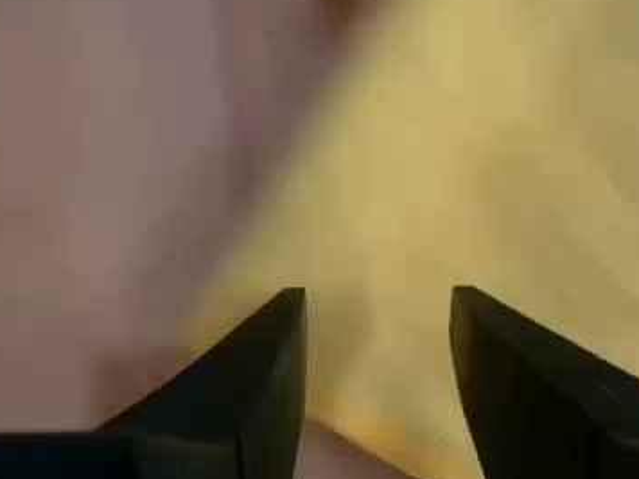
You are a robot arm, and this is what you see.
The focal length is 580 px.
Relative to the camera, the surface at (517, 15) sits at a depth of 14.3 centimetres.
Relative to the camera, the surface at (395, 436) sits at a depth of 12.9 centimetres.
Relative to the camera, the surface at (463, 383) sits at a depth of 9.8 centimetres.
Relative to the camera, the surface at (376, 374) sits at a depth of 13.1 centimetres.
Relative to the camera, the surface at (634, 34) sits at a depth of 14.0 centimetres.
Relative to the camera, the surface at (350, 230) sits at a depth of 13.7 centimetres.
From the viewpoint of this photo, the surface at (198, 345) is 13.4 centimetres away.
As the crow flies, the surface at (463, 383) to the surface at (395, 436) is 3.7 centimetres.
